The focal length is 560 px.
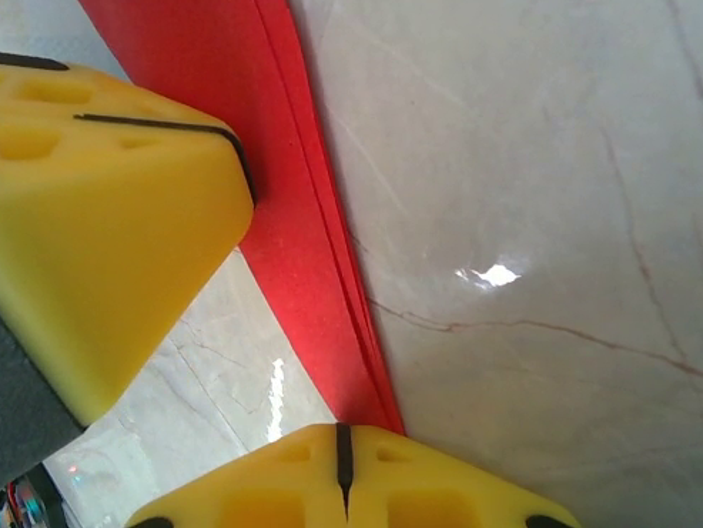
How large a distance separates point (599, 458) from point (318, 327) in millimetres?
44

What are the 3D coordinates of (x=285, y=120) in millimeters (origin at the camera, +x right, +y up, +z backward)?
(-9, 20, -78)

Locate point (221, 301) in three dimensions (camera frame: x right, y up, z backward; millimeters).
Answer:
(-26, -8, -114)

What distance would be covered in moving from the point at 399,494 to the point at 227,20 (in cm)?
6.8

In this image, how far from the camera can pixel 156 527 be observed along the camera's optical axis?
6.2cm

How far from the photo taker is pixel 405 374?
0.267 feet

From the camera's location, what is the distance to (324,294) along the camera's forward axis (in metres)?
0.086

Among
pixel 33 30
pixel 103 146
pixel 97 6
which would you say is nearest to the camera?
pixel 103 146

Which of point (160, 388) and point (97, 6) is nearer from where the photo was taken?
point (97, 6)

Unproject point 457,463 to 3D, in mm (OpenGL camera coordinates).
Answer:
(14, -27, -77)

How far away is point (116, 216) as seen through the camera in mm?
67

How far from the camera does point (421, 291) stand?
74mm

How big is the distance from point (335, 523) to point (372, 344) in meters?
0.026

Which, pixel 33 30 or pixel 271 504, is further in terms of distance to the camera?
pixel 33 30

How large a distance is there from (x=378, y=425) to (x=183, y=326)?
0.206ft

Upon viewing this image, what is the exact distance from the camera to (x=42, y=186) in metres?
0.059

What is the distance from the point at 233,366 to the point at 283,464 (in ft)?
0.153

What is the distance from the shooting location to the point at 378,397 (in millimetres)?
85

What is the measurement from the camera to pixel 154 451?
0.179 metres

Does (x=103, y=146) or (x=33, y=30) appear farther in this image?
(x=33, y=30)

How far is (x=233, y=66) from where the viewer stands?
3.21 inches

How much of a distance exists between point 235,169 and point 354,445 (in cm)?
4.4

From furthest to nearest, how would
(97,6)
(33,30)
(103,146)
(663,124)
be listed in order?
(33,30) > (97,6) > (103,146) > (663,124)
